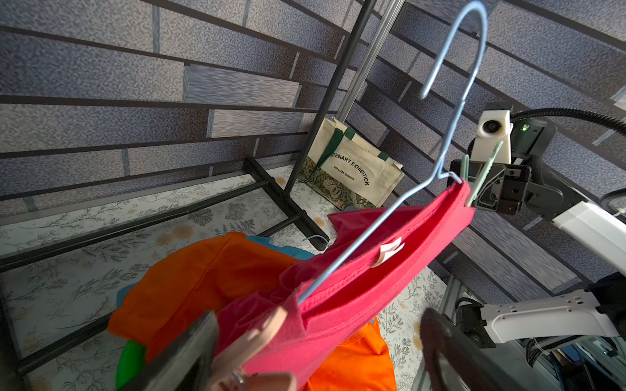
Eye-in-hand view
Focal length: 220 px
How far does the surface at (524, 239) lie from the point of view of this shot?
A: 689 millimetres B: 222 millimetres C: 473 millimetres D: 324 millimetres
A: 689 millimetres
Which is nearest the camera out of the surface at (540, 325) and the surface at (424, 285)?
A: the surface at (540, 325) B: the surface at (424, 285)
A: the surface at (540, 325)
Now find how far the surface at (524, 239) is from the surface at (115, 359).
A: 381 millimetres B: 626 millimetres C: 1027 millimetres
C: 1027 millimetres
